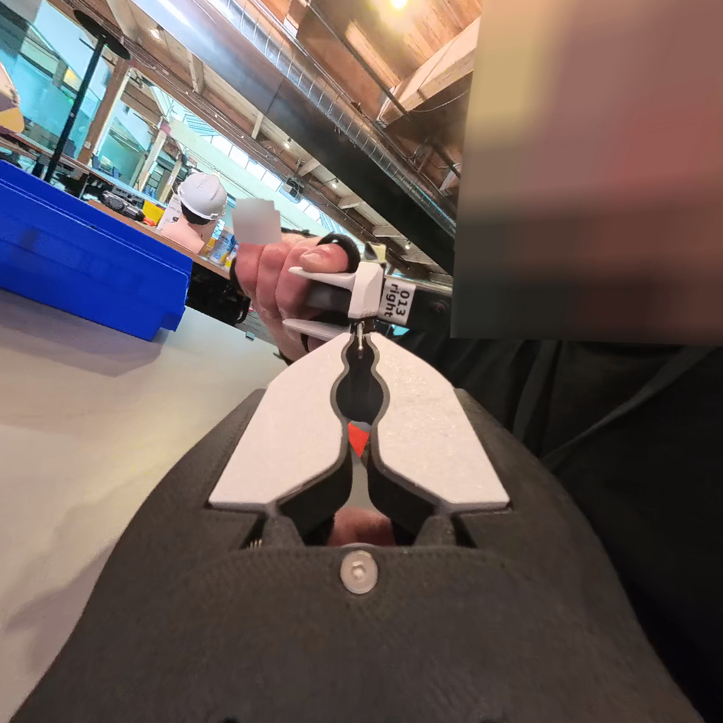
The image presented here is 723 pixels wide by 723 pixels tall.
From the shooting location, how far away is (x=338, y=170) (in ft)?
13.206

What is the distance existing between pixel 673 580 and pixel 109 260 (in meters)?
0.545

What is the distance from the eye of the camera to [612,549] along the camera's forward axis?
0.203 metres

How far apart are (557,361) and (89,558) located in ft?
1.243

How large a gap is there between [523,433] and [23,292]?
0.533 meters

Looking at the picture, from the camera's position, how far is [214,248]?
1702 mm

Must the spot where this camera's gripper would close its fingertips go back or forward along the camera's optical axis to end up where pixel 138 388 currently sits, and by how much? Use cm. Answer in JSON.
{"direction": "forward", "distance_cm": 15.0}

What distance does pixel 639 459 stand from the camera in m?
0.216

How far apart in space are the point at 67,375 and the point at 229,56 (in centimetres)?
457.8

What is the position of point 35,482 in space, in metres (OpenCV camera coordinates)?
(-0.179, 0.066, 0.167)

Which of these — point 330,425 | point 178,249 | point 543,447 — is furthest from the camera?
point 178,249

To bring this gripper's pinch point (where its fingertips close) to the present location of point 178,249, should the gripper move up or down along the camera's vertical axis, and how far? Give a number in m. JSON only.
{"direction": "up", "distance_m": 0.530}

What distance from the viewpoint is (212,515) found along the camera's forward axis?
0.061 metres

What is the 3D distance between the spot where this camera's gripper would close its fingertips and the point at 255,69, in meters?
4.679

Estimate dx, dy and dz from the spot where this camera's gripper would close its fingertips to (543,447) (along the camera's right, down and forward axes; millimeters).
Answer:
(164, 88, 131)

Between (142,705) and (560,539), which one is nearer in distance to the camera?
(142,705)

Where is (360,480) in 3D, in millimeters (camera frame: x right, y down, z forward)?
(-1, 141, 361)

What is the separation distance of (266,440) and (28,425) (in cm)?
22.5

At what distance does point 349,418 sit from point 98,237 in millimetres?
334

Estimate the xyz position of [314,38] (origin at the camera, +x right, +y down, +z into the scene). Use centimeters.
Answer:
(-50.1, -342.3, 321.5)

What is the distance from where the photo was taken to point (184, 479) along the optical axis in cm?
6.7

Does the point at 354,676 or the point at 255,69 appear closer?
the point at 354,676

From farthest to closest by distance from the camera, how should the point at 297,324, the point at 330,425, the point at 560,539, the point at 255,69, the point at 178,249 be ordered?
the point at 255,69, the point at 178,249, the point at 297,324, the point at 330,425, the point at 560,539

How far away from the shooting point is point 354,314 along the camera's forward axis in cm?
15.5

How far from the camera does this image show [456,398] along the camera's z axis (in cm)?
9.0

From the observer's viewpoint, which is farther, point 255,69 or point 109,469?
point 255,69

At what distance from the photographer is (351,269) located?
207 mm
